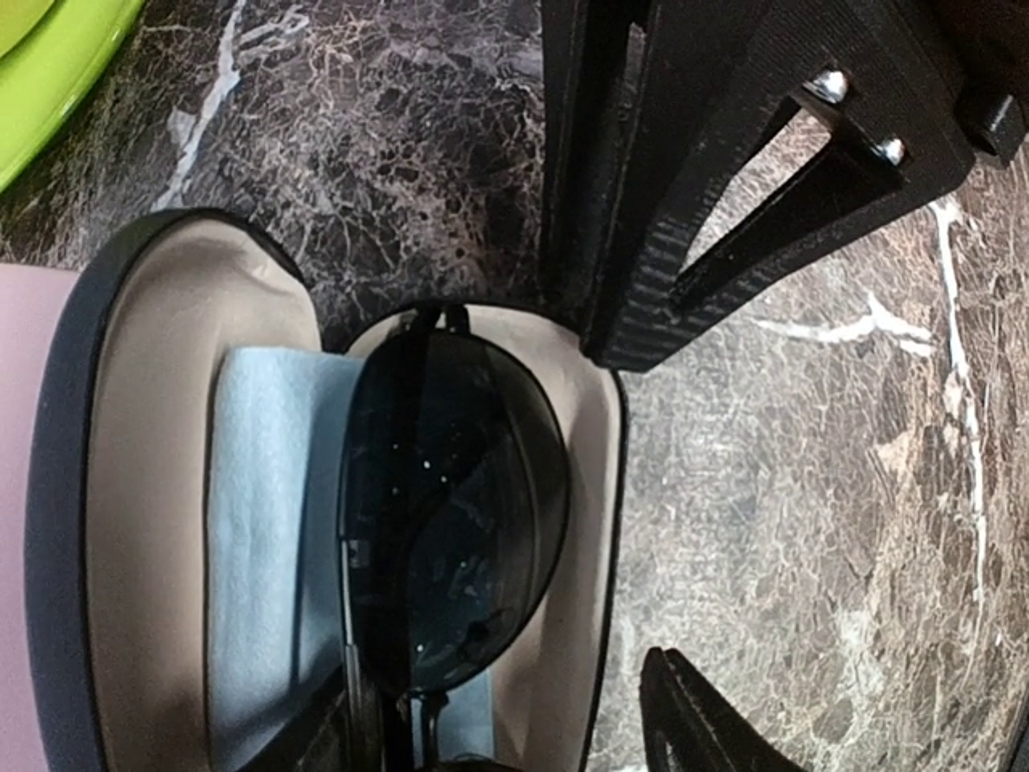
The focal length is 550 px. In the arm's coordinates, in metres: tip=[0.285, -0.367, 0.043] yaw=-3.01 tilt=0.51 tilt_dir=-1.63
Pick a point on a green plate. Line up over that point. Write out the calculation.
Green plate: pixel (84, 49)
Going straight down, the gripper lands at: (504, 646)
Offset right in the image ≈ -0.123 m
Offset up in the image ≈ 0.158 m
Image right, in the arm's axes = (cos(yaw), sin(yaw)) = (cos(-3.01), sin(-3.01)) = (-0.991, -0.131)
Image up, in the arm's axes = (-sin(yaw), cos(yaw)) = (0.131, -0.991)
Move = offset right · image right + offset up · image up = -0.123 · (-0.991, -0.131) + 0.158 · (0.131, -0.991) = (0.143, -0.140) m
Target = tip + move = (0.285, -0.367) + (0.143, -0.140) = (0.428, -0.507) m
Distance to move = √(0.143² + (-0.140)²) = 0.200 m
Lined up already (within 0.02 m)? 0.200 ≥ 0.02, so no
